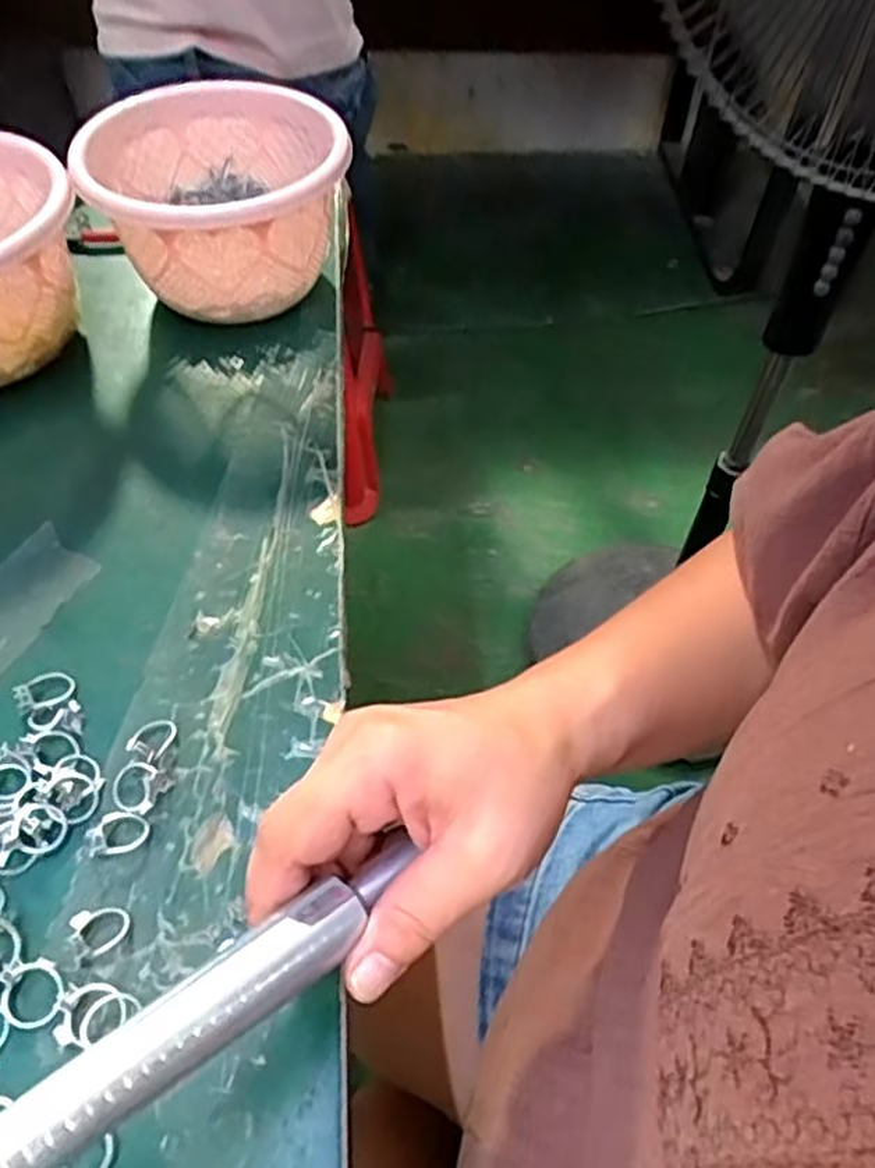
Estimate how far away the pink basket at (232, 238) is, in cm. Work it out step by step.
Edges: (66, 160), (351, 160)
True size ~ 16.5 cm
Size in pixels = 351 - 66 = 285 px
Focal length ~ 810 px
Depth = focal length * true size / size in pixels = 810 * 16.5 / 285 = 46.9 cm
